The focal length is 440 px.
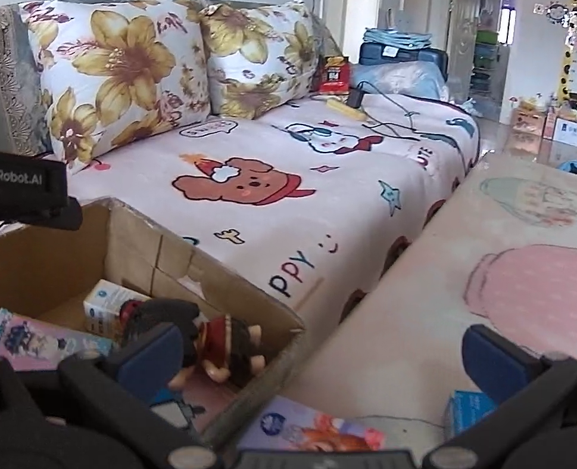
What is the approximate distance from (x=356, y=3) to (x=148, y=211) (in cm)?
240.1

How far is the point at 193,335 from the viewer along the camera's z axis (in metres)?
0.24

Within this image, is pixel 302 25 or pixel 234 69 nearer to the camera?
pixel 234 69

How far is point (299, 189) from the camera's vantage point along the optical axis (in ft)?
2.76

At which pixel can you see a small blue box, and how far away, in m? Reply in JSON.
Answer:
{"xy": [464, 409], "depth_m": 0.231}

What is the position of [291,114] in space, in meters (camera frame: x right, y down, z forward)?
(0.006, -0.366, 1.336)

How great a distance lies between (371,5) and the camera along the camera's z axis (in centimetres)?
250.5

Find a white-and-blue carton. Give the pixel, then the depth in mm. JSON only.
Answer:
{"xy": [107, 302], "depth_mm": 330}

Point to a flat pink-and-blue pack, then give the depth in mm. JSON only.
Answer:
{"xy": [30, 338], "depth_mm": 220}

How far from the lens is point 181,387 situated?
0.791ft

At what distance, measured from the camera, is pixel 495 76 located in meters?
4.09

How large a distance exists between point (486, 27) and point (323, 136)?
13.039 ft

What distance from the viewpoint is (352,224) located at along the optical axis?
0.72 metres

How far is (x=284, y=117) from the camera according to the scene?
1313mm

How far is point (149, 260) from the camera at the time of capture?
348 mm

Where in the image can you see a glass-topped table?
(565,236)

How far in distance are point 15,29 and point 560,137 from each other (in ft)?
12.41

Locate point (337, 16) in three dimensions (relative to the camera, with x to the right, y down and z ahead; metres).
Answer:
(0.283, -1.345, 2.513)

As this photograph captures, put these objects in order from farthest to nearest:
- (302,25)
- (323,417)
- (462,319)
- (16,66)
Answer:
(302,25) > (16,66) > (462,319) > (323,417)

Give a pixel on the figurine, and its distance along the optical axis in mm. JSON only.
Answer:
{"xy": [220, 344], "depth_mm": 242}

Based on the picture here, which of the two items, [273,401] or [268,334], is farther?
[268,334]

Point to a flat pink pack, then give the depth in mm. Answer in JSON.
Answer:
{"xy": [315, 430], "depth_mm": 221}

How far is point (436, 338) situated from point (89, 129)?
2.443ft
